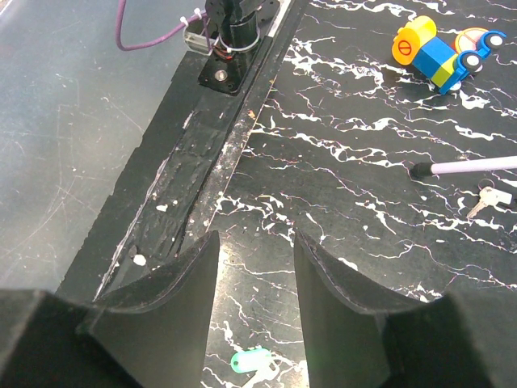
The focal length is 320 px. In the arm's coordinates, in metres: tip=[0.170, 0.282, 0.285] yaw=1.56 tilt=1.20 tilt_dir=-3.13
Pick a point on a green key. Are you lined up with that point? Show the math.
Green key: pixel (250, 361)
Going straight down, the gripper lands at: (266, 283)
Offset right in the image ≈ -0.019 m
Offset up in the image ≈ -0.090 m
Image right, in the arm's axes = (cos(yaw), sin(yaw)) = (cos(1.56), sin(1.56)) = (0.011, 1.000)
Image up, in the arm's axes = (-sin(yaw), cos(yaw)) = (-1.000, 0.011)
Move = offset right × image right + offset up × image up = -0.019 × (0.011, 1.000) + (-0.090) × (-1.000, 0.011) = (0.090, -0.020) m
New position = tip + move = (0.170, 0.282) + (0.090, -0.020) = (0.260, 0.262) m
Length of the move = √(0.090² + (-0.020)²) = 0.092 m
Lined up (within 0.02 m)? 0.092 ≥ 0.02, so no
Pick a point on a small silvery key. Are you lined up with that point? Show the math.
Small silvery key: pixel (485, 198)
Going straight down, the gripper lands at: (266, 283)
Offset right in the image ≈ 0.291 m
Offset up in the image ≈ 0.108 m
Image right, in the arm's axes = (cos(yaw), sin(yaw)) = (cos(1.56), sin(1.56)) = (0.011, 1.000)
Image up, in the arm's axes = (-sin(yaw), cos(yaw)) = (-1.000, 0.011)
Move = offset right × image right + offset up × image up = 0.291 × (0.011, 1.000) + 0.108 × (-1.000, 0.011) = (-0.105, 0.292) m
New position = tip + move = (0.170, 0.282) + (-0.105, 0.292) = (0.065, 0.574) m
Length of the move = √((-0.105)² + 0.292²) = 0.310 m
Lined up (within 0.02 m)? 0.310 ≥ 0.02, so no
